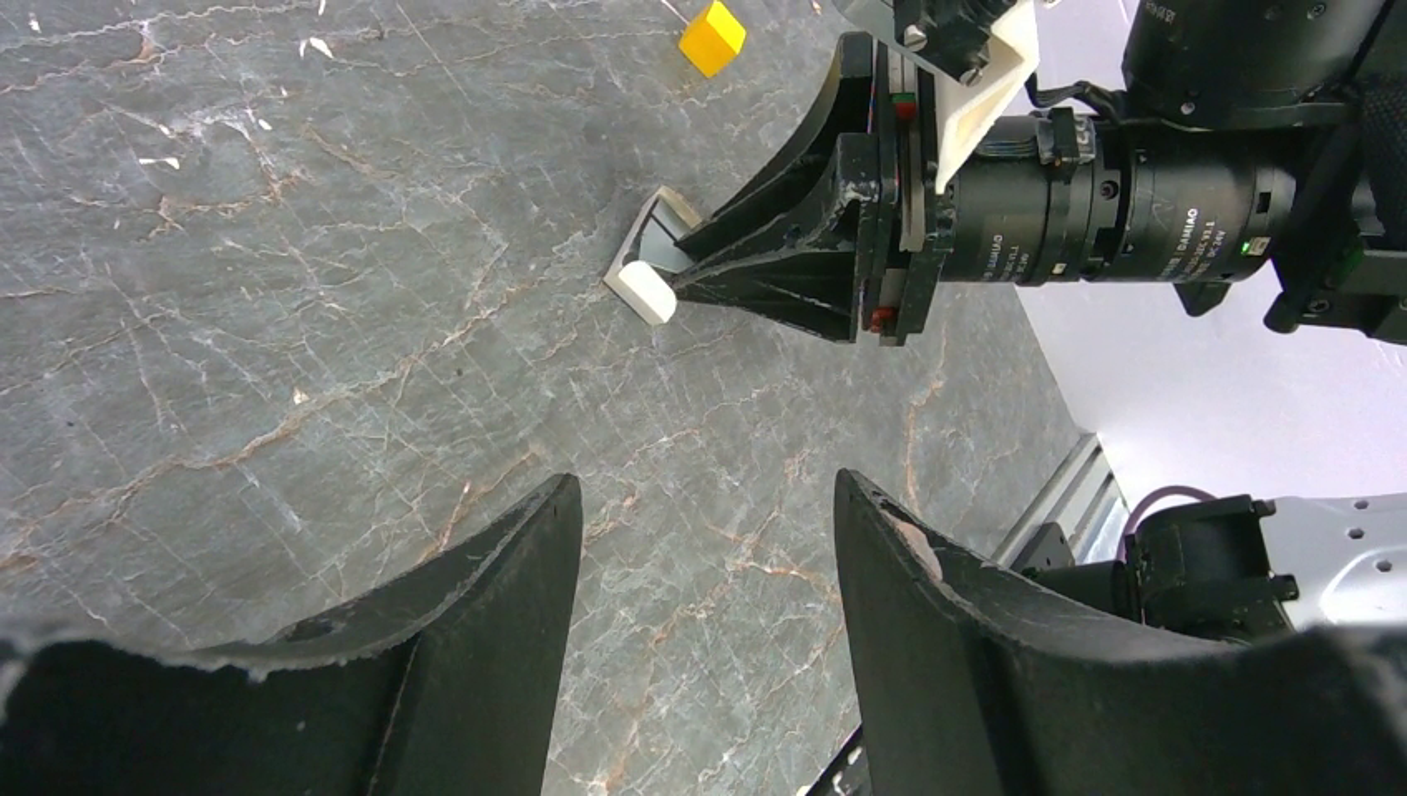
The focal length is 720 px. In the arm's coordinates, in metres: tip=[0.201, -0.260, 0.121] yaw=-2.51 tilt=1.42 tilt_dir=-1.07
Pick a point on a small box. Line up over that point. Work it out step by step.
Small box: pixel (710, 42)
Going straight down, the gripper lands at: (461, 586)
Error right in the image ≈ 0.079 m
Error up in the image ≈ 0.306 m
Image right, in the arm's axes = (cos(yaw), sin(yaw)) = (cos(-2.51), sin(-2.51)) = (-0.807, -0.590)
Image up, in the arm's axes = (-sin(yaw), cos(yaw)) = (0.590, -0.807)
Move = error right * image right + error up * image up = 0.079 * (-0.807, -0.590) + 0.306 * (0.590, -0.807) = (0.117, -0.294) m
Target = tip + move = (0.201, -0.260) + (0.117, -0.294) = (0.318, -0.554) m
Distance to move = sqrt(0.117^2 + (-0.294)^2) = 0.316 m
Lined up before moving (within 0.02 m)? 0.316 >= 0.02, so no
